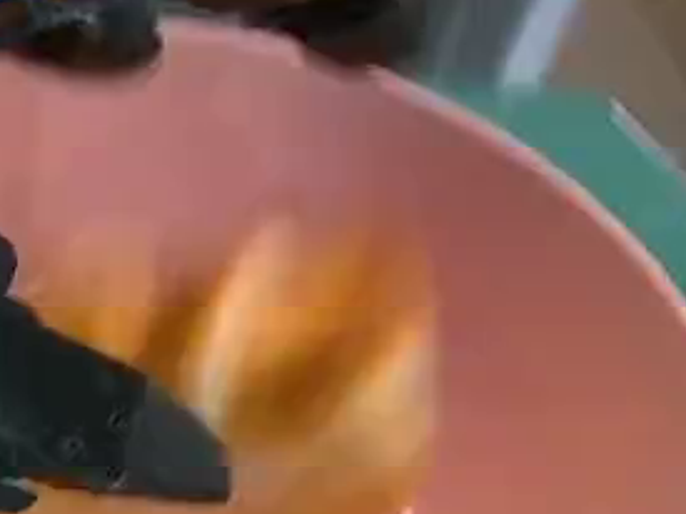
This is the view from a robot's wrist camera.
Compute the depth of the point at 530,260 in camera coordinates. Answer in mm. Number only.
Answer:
243
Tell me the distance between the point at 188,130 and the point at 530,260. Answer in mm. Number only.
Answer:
92
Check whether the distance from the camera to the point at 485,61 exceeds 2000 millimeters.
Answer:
No.
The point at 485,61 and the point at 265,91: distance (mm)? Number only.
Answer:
1162
